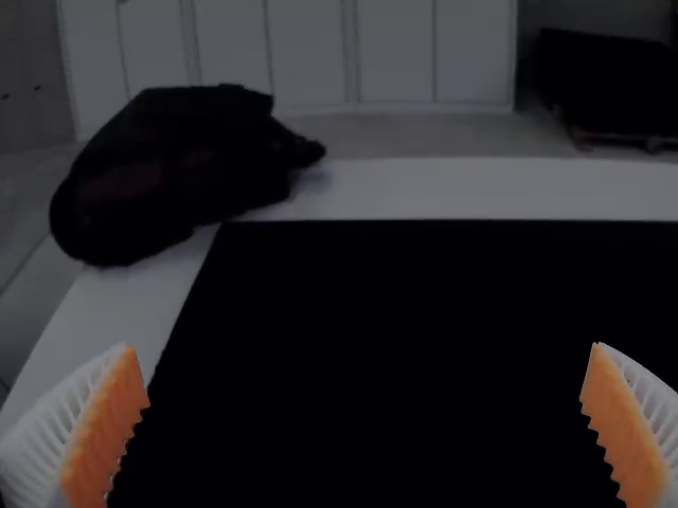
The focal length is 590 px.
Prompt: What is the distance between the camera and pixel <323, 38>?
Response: 3.24 metres

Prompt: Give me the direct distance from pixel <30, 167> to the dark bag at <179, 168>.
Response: 3.37 metres

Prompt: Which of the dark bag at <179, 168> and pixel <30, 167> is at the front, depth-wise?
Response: The dark bag at <179, 168>

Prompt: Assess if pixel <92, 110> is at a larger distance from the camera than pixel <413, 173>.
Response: Yes

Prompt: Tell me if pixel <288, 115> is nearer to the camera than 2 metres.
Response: No

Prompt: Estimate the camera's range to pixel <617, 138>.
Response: 3.20 metres

